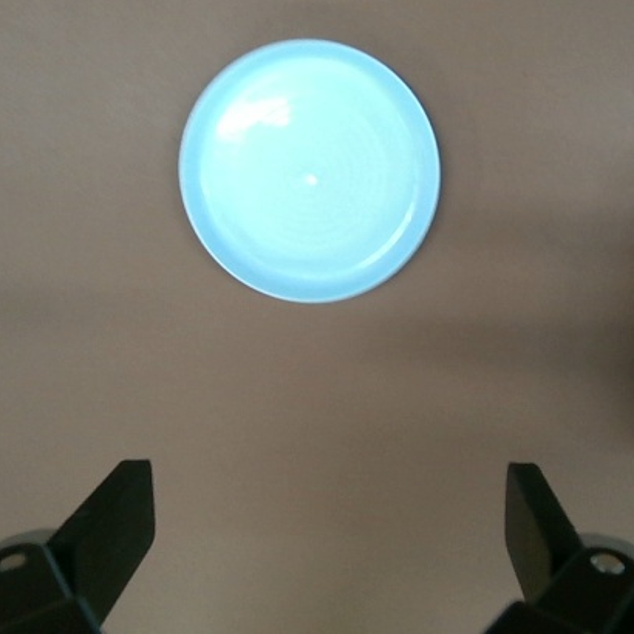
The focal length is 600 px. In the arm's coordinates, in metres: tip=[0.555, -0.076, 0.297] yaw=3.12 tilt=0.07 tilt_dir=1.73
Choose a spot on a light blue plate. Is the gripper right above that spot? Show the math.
Light blue plate: pixel (311, 166)
Where the gripper would land: (348, 293)
Error right in the image: about -0.025 m
Error up in the image: about 0.094 m
Image right, in the arm's axes = (cos(yaw), sin(yaw)) = (cos(3.12), sin(3.12)) = (-1.000, 0.022)
Image up, in the arm's axes = (-sin(yaw), cos(yaw)) = (-0.022, -1.000)
Move = error right * image right + error up * image up = -0.025 * (-1.000, 0.022) + 0.094 * (-0.022, -1.000) = (0.023, -0.095) m
New position = tip + move = (0.555, -0.076) + (0.023, -0.095) = (0.578, -0.171) m
Distance to move = sqrt(0.023^2 + (-0.095)^2) = 0.098 m
Lined up (within 0.02 m)? 0.098 >= 0.02, so no
